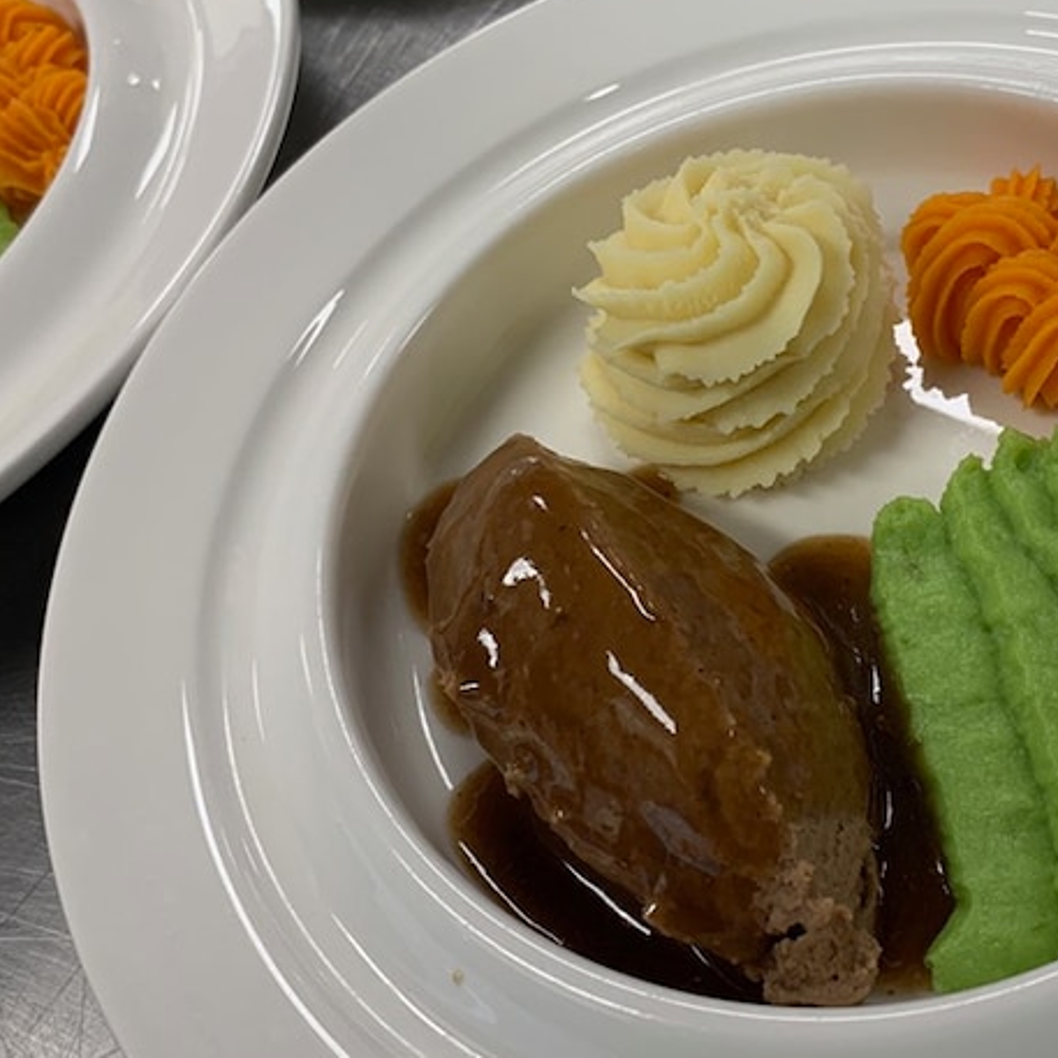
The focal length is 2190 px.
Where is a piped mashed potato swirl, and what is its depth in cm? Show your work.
Pixel: (739, 320)
Edges: (677, 485), (802, 156)
Size in the image = sqrt((802 - 677)**2 + (485 - 156)**2) = 352 px
True size ~ 4.5 cm
Depth = focal length * true size / size in the image = 2190 * 4.5 / 352 = 28.0 cm
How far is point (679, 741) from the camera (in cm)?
23.5
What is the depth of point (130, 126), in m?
0.317
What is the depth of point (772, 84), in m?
0.293
